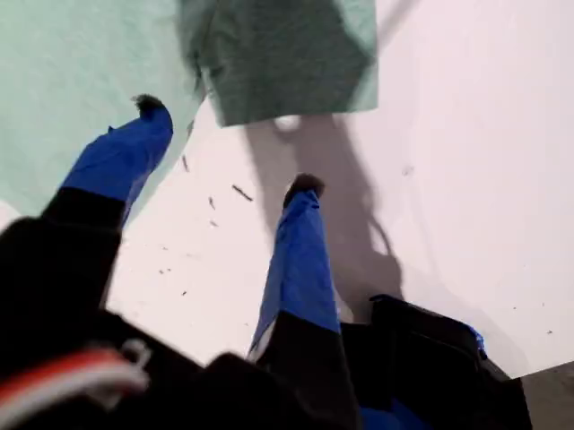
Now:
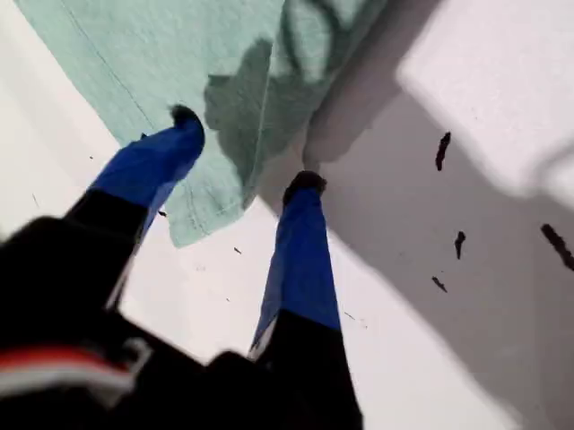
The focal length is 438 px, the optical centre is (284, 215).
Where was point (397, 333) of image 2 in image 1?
[201, 223]
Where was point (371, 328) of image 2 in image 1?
[189, 225]
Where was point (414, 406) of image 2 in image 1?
[231, 263]
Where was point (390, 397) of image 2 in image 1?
[218, 264]
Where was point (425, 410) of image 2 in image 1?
[236, 263]
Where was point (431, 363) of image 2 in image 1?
[223, 232]
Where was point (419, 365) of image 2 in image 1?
[219, 236]
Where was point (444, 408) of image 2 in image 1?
[243, 256]
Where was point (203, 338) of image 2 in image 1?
[116, 284]
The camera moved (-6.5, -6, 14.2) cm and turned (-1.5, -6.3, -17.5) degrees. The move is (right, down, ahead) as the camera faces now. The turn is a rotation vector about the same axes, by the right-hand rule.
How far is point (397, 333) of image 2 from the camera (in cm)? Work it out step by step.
Match in image 1: (201, 223)
Lens distortion: small
With the camera's turn undone = (201, 223) rotated by (1.5, 6.3, 17.5) degrees = (252, 194)
Parallax in x = 252 - 397 = -145 px
Pixels from centre = 252 - 284 = -32 px
Depth = (focal length · move right - pixels from centre · move ahead) / parallax = (438 · (-6.5) - (-32) · 14.2) / (-145) = (-2847 - (-454.4)) / (-145) = -2392.6 / (-145) = 16.5 cm
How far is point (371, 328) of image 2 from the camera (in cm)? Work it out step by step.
Match in image 1: (189, 225)
Lens distortion: small
With the camera's turn undone = (189, 225) rotated by (1.5, 6.3, 17.5) degrees = (241, 192)
Parallax in y = 192 - 328 = -136 px
Pixels from centre = 192 - 215 = -23 px
Depth = (focal length · move down - pixels from centre · move ahead) / parallax = (438 · (-6) - (-23) · 14.2) / (-136) = (-2628 - (-326.6)) / (-136) = -2301.4 / (-136) = 16.9 cm
